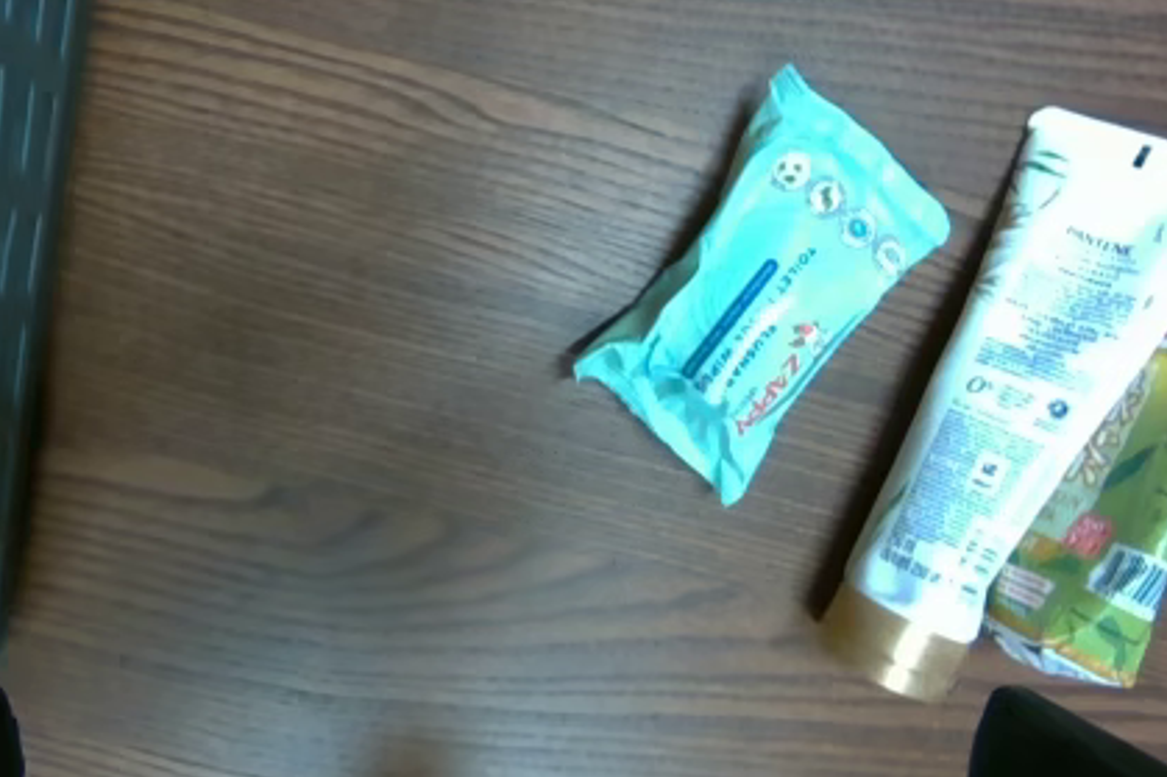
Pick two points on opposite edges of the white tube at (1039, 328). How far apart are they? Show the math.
Actual size ≈ 21.0 cm
Edges: (832, 645), (1163, 139)
Apparent size = √((1163 − 832)² + (645 − 139)²) = 605 px
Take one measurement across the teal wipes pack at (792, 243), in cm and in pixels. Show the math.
Actual size ≈ 12.3 cm
Edges: (649, 424), (874, 140)
Apparent size = √((874 − 649)² + (424 − 140)²) = 362 px
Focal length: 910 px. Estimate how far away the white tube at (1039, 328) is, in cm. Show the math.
Distance = focal length × actual size ÷ apparent size = 910 × 21.0 ÷ 605 = 31.6 cm
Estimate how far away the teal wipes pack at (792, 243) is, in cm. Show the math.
Distance = focal length × actual size ÷ apparent size = 910 × 12.3 ÷ 362 = 30.9 cm
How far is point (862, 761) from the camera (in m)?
0.368
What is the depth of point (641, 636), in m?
0.359
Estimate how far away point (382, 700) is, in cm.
36.3
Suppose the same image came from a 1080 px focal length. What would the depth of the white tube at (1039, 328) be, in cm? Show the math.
Distance = focal length × actual size ÷ apparent size = 1080 × 21.0 ÷ 605 = 37.5 cm
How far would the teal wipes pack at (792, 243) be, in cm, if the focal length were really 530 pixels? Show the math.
Distance = focal length × actual size ÷ apparent size = 530 × 12.3 ÷ 362 = 18.0 cm
